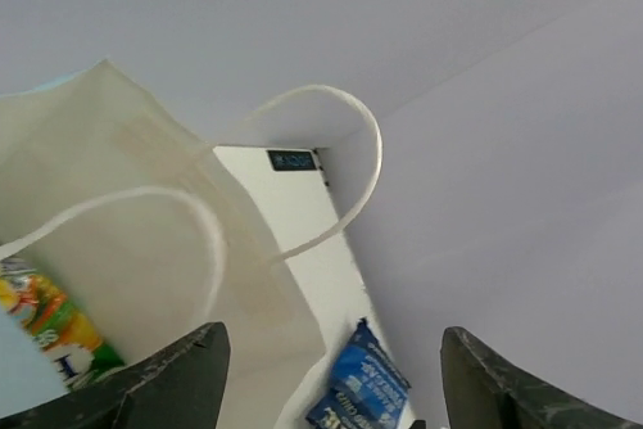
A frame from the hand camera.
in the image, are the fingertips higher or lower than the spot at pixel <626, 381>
higher
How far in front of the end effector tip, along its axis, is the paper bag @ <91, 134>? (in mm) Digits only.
163
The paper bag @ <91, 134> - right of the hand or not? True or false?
false
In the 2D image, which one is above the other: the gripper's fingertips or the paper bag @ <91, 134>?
the paper bag @ <91, 134>
